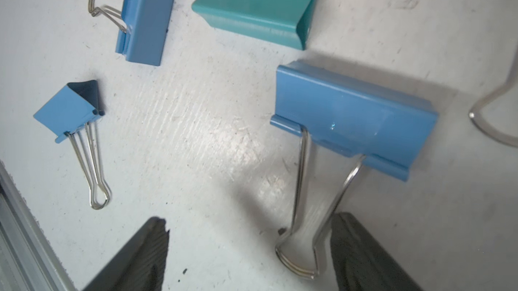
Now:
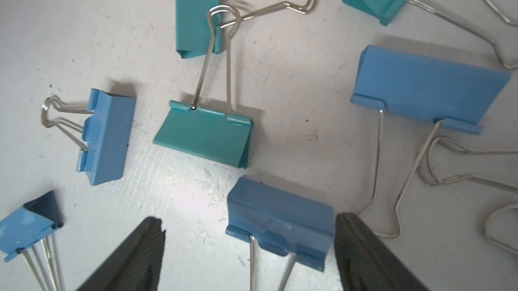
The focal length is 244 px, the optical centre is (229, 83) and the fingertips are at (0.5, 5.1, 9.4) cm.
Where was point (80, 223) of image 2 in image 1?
[118, 113]
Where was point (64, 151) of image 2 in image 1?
[107, 39]
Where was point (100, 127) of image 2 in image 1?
[137, 1]
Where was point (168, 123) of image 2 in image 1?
out of view
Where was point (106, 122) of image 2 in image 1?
out of view
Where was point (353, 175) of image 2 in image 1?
[471, 56]
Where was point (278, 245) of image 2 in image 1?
[340, 144]
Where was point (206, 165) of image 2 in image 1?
[252, 49]
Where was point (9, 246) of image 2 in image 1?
[59, 128]
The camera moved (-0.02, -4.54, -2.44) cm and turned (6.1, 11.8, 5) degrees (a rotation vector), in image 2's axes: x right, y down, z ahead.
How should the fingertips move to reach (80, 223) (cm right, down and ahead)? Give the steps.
In image 1: (118, 113)
Lens distortion: small, but non-square pixels can throw off triangulation
Depth ≈ 16.0 cm
Right of the camera ≈ -9.9 cm
Down from the camera ≈ 8.6 cm
From the fingertips = (right, down, depth) - fingertips = (-9.9, 8.6, 16.0) - (0.5, 5.1, 9.4) = (-10.4, 3.5, 6.6) cm
Between the fingers? no
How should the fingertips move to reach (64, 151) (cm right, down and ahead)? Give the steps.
In image 1: (107, 39)
Lens distortion: small, but non-square pixels can throw off triangulation
Depth ≈ 16.8 cm
Right of the camera ≈ -11.5 cm
Down from the camera ≈ 4.4 cm
From the fingertips = (right, down, depth) - fingertips = (-11.5, 4.4, 16.8) - (0.5, 5.1, 9.4) = (-12.0, -0.7, 7.4) cm
Between the fingers? no
